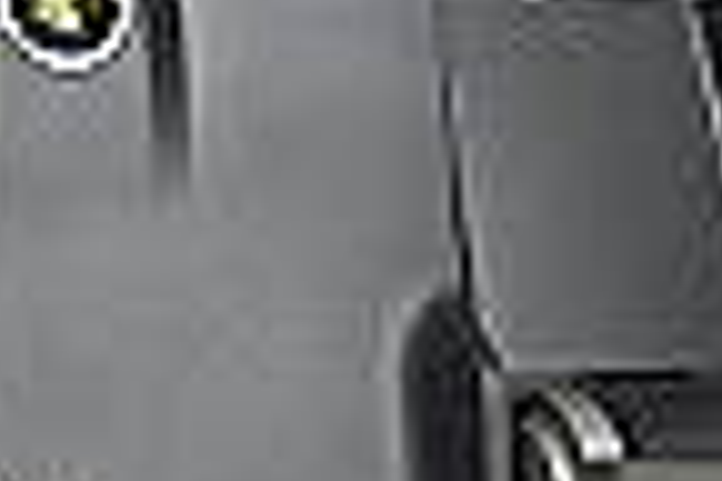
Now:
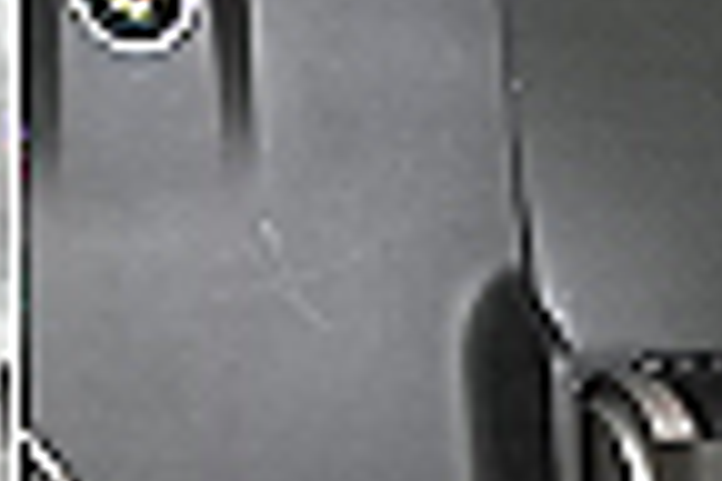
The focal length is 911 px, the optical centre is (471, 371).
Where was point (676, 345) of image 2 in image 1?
[616, 365]
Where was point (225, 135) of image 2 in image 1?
[157, 152]
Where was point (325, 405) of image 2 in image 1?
[256, 425]
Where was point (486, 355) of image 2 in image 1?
[421, 375]
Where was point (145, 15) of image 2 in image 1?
[75, 28]
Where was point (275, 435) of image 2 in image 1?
[204, 455]
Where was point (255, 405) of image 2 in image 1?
[184, 425]
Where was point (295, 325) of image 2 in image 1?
[227, 344]
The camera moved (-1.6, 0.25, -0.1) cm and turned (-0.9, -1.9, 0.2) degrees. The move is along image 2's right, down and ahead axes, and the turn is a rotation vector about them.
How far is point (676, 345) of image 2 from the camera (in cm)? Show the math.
Same point in image 1: (616, 365)
Lens distortion: small
Without the rotation = (616, 365) rotated by (0.9, 1.9, -0.2) degrees = (647, 350)
Parallax in x = 647 - 676 = -29 px
Pixels from centre = 647 - 471 = 176 px
Depth = (focal length * move right - pixels from centre * move ahead) / parallax = (911 * (-1.6) - 176 * (-0.1)) / (-29) = (-1457.6 - (-17.6)) / (-29) = -1440 / (-29) = 49.7 cm
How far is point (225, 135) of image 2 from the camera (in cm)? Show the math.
Same point in image 1: (157, 152)
Lens distortion: small
Without the rotation = (157, 152) rotated by (0.9, 1.9, -0.2) degrees = (189, 140)
Parallax in x = 189 - 225 = -36 px
Pixels from centre = 189 - 471 = -282 px
Depth = (focal length * move right - pixels from centre * move ahead) / parallax = (911 * (-1.6) - (-282) * (-0.1)) / (-36) = (-1457.6 - 28.2) / (-36) = -1485.8 / (-36) = 41.3 cm
